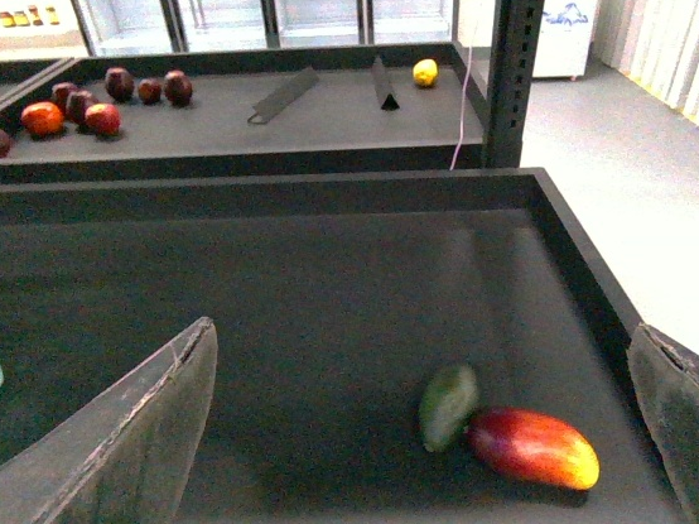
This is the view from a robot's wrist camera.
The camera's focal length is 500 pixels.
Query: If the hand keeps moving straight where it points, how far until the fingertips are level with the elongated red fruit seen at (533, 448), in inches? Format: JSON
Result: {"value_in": 8.7}
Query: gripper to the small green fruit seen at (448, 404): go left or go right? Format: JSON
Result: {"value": "right"}
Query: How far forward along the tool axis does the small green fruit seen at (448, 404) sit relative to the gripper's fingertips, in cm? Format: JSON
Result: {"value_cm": 27.3}
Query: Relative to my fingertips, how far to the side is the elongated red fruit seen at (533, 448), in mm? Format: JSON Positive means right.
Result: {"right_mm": 131}
